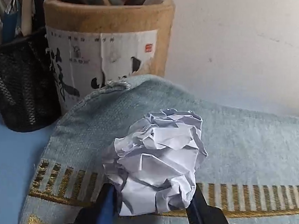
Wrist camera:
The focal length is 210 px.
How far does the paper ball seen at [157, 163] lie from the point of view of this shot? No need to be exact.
I'd estimate 10 centimetres.
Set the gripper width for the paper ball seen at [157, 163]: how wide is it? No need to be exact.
6 centimetres or so.
